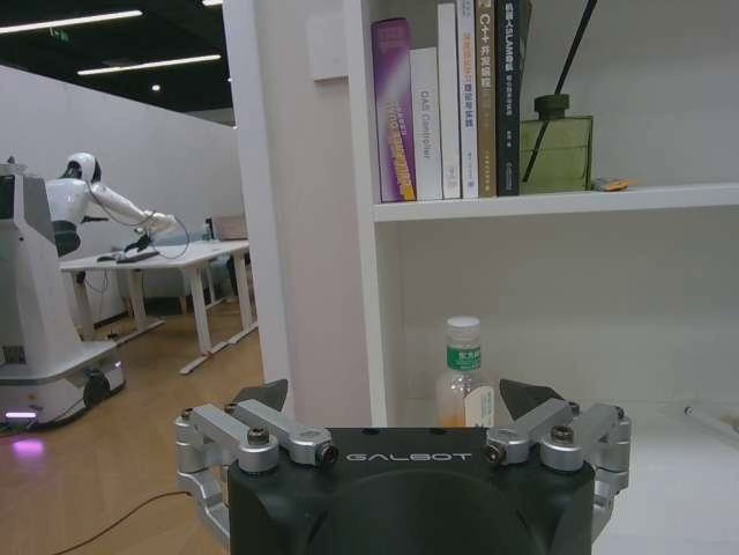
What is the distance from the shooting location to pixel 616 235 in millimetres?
685

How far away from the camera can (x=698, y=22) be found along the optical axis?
24.08 inches

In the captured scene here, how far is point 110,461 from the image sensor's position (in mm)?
2018

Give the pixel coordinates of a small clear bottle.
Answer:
(464,372)

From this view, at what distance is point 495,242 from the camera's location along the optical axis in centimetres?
71.8

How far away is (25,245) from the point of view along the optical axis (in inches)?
86.30

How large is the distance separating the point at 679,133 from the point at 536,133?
0.825ft

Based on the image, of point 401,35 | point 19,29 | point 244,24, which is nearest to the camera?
point 401,35

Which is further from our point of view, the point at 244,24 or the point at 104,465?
the point at 104,465

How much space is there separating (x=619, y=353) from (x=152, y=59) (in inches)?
259.20

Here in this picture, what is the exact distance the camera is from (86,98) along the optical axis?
396.1 cm

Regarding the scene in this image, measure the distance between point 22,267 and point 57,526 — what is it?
49.24 inches

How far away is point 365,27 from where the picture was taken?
0.484m

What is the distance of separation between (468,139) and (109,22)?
23.037 feet

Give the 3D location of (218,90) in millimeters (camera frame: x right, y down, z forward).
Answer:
(-2022, -2558, 6018)

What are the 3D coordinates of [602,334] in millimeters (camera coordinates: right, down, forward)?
(370, 83, 720)

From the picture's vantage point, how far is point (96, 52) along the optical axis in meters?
5.486

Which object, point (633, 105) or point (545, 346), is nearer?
point (633, 105)
